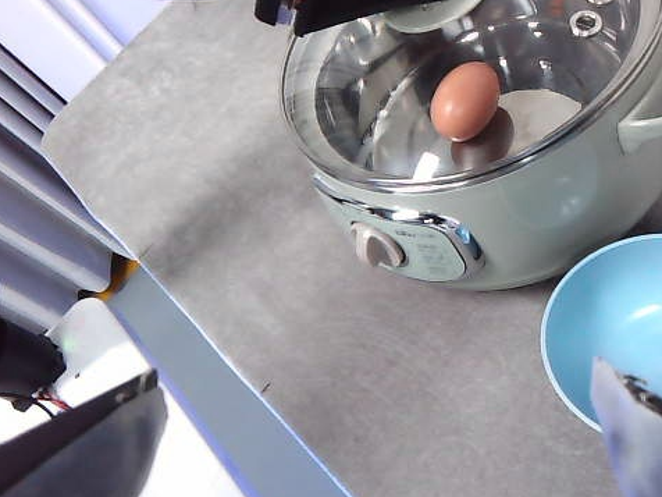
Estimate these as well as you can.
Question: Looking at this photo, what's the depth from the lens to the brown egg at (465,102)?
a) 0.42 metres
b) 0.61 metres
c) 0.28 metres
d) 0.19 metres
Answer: a

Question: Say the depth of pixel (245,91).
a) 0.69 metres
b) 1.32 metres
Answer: a

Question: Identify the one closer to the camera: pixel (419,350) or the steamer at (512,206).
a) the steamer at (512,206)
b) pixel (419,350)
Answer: a

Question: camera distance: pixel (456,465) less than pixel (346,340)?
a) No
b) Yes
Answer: b

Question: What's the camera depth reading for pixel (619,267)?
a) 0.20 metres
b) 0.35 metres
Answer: b

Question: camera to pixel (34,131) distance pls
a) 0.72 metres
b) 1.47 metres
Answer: b

